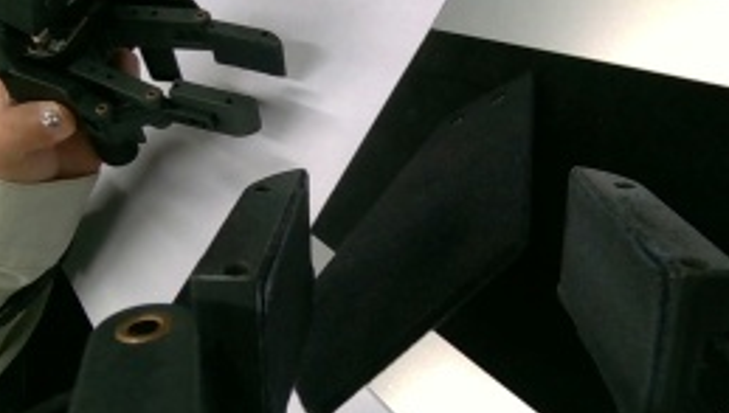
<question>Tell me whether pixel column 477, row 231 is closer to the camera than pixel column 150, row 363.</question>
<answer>No</answer>
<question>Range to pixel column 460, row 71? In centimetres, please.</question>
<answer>24.1</answer>
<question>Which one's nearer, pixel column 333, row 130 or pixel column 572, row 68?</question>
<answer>pixel column 572, row 68</answer>
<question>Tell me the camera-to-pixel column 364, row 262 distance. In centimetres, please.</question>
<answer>15.3</answer>
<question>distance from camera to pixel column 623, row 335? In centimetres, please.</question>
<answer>8.3</answer>
